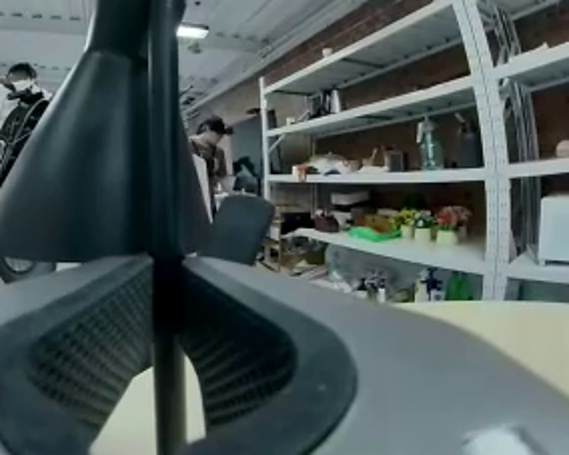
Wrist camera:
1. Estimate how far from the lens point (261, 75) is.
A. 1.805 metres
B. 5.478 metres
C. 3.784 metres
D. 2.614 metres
C
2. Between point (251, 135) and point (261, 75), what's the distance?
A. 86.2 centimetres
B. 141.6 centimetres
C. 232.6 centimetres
A
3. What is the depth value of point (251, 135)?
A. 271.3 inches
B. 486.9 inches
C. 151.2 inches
C
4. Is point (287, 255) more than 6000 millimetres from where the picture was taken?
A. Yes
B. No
B
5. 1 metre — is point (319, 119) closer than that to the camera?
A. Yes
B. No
B
